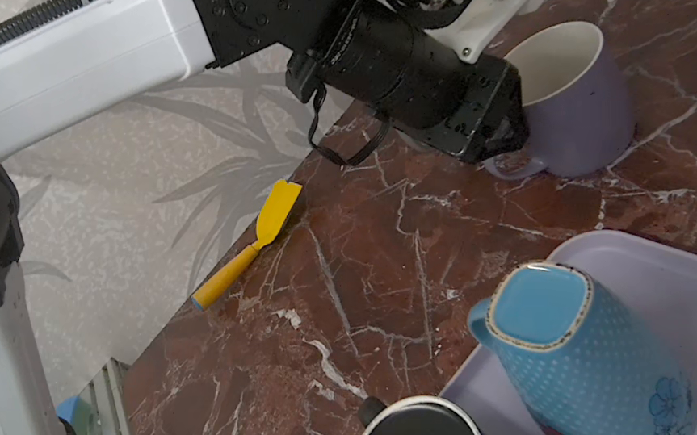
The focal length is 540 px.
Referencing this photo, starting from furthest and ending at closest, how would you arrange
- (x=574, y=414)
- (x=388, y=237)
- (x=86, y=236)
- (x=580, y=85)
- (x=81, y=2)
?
(x=86, y=236)
(x=388, y=237)
(x=580, y=85)
(x=574, y=414)
(x=81, y=2)

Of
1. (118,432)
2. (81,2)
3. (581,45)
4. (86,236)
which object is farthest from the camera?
(86,236)

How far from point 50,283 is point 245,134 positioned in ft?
1.157

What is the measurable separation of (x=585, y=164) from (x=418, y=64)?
7.66 inches

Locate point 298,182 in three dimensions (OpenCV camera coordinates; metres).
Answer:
(-0.078, -0.046, 0.775)

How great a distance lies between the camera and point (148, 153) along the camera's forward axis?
75.0cm

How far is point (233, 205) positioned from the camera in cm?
83.8

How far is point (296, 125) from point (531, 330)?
0.615 m

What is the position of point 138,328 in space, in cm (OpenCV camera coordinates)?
(-33.0, 16.2, 80.7)

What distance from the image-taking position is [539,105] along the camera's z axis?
1.457 feet

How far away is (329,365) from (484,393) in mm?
157

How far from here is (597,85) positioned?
0.441 m

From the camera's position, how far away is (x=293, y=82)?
1.152 ft

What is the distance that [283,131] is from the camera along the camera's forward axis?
33.57 inches

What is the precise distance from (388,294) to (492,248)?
0.102m

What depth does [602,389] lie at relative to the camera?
11.85 inches

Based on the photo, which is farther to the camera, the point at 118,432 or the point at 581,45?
the point at 118,432

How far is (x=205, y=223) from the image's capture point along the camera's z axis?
822 millimetres

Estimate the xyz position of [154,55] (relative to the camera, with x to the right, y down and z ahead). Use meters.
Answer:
(-0.110, -0.086, 0.291)

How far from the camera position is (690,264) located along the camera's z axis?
0.388 m

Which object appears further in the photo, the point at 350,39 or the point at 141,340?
the point at 141,340

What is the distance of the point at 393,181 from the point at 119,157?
1.265 ft

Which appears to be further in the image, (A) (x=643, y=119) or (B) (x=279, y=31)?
(A) (x=643, y=119)
